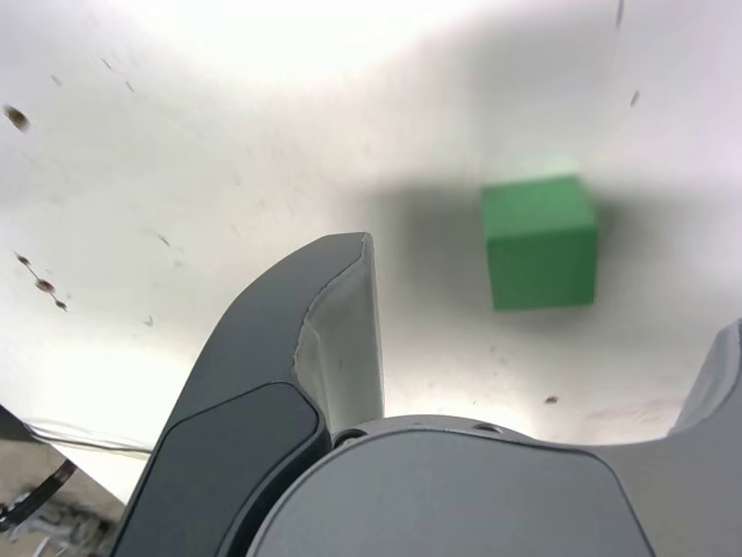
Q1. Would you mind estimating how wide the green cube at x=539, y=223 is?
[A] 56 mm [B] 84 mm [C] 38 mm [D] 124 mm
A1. C

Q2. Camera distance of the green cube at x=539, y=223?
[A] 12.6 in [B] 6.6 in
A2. B

